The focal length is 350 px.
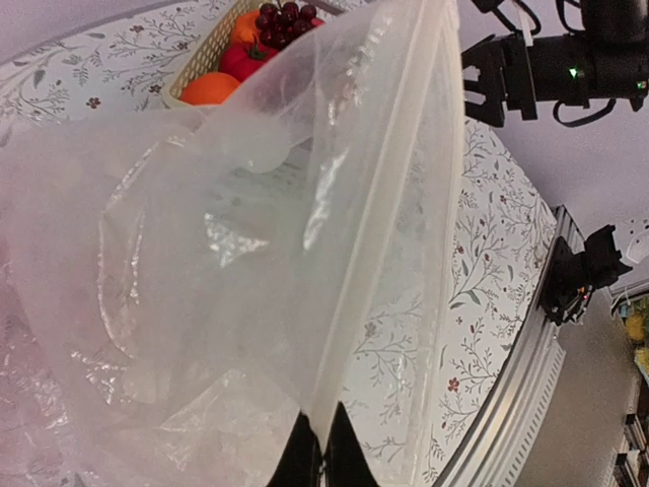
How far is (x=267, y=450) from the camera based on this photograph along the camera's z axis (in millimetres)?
259

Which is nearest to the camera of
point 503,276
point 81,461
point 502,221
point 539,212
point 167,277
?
point 81,461

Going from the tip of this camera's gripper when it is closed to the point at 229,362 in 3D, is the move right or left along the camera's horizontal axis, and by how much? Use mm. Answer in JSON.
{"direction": "left", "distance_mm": 82}

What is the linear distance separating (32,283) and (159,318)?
0.123m

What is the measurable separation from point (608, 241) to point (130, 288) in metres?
0.649

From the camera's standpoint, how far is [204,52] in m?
0.307

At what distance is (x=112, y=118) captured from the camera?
1.021 feet

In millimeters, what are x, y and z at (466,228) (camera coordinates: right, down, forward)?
(210, -15, 468)

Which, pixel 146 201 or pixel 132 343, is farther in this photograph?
pixel 146 201

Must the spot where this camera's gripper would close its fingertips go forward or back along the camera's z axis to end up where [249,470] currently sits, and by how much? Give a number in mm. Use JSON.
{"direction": "forward", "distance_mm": 152}

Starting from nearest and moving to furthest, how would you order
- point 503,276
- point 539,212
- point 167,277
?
point 167,277 < point 503,276 < point 539,212

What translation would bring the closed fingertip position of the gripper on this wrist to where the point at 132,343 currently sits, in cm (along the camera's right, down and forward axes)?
(-15.9, 3.6, 15.9)

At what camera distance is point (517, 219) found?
54.0 centimetres

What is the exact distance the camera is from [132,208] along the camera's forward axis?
0.299 meters

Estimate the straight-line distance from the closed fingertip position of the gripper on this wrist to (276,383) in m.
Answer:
0.221

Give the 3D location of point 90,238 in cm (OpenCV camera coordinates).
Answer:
(-21.0, 0.0, 26.7)

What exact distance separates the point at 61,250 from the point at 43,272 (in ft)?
0.088

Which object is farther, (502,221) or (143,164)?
(502,221)

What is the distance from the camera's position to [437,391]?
1.142 feet

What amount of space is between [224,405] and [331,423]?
0.228 metres

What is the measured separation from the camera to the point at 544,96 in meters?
0.224

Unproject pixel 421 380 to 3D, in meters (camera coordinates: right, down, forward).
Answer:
(0.109, 0.155, 0.346)

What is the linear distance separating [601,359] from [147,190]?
2.788 feet

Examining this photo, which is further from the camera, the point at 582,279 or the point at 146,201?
the point at 582,279

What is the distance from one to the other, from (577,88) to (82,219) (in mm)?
439

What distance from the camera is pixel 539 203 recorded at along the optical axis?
60.7cm

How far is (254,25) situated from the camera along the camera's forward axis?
1.179 ft
